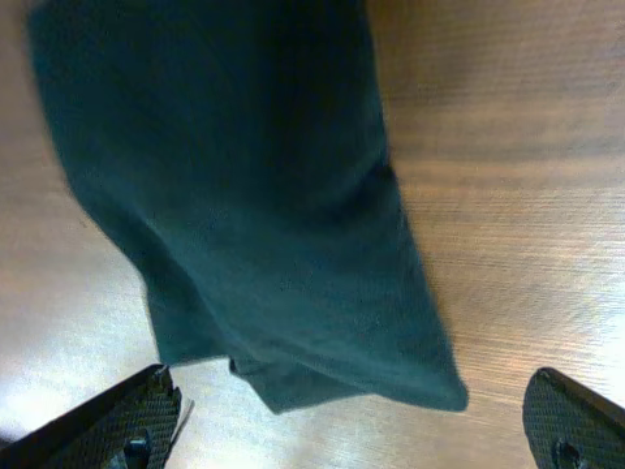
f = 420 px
extra depth of the point at (426, 220) over the point at (524, 44) (centimeters): 4.1
the point at (310, 317) distance to camera (centimeters): 16.1
lens-to-point at (284, 323) distance (centimeters): 16.8
measured depth of the point at (453, 245) (centimeters): 16.9
